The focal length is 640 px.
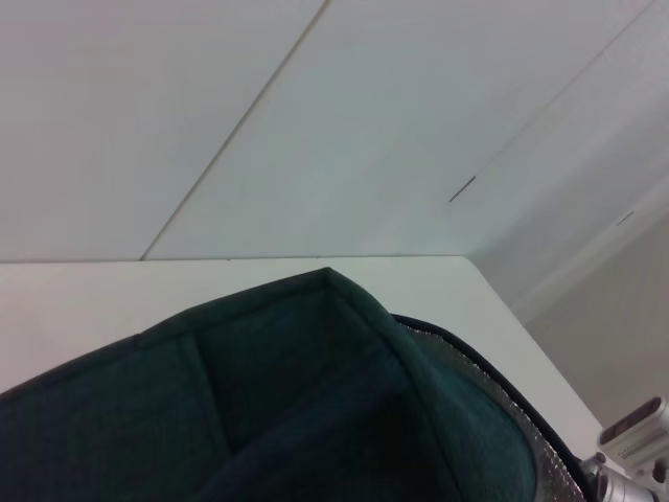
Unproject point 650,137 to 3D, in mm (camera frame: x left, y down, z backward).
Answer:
(-477, -173, -953)

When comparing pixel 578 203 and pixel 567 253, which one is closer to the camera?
pixel 578 203

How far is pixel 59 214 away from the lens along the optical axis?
16.71 inches

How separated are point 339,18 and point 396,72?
9.1 centimetres

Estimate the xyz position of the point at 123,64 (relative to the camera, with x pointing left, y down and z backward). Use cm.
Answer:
(11.2, -10.4, -35.1)

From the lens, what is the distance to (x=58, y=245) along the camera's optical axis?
0.45 metres

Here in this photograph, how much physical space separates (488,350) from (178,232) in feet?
1.56

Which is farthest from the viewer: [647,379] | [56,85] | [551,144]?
[647,379]

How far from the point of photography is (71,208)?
426 mm

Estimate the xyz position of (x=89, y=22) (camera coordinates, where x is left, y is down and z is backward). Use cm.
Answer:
(11.9, -11.5, -32.0)

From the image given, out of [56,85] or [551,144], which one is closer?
[56,85]

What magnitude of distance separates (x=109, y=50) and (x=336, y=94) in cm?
17.7

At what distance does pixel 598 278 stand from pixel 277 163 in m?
1.35

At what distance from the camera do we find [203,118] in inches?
16.45

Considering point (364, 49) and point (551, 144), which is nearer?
point (364, 49)

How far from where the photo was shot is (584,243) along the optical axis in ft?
4.36

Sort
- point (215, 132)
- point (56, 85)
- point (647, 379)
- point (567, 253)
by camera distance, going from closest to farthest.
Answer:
point (56, 85)
point (215, 132)
point (567, 253)
point (647, 379)

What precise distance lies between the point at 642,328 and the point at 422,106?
50.90 inches

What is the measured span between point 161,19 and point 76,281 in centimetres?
21.4

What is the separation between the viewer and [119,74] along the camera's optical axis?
35.6 cm

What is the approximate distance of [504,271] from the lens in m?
1.18

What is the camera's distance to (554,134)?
75.0cm

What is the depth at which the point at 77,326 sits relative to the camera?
44.0cm
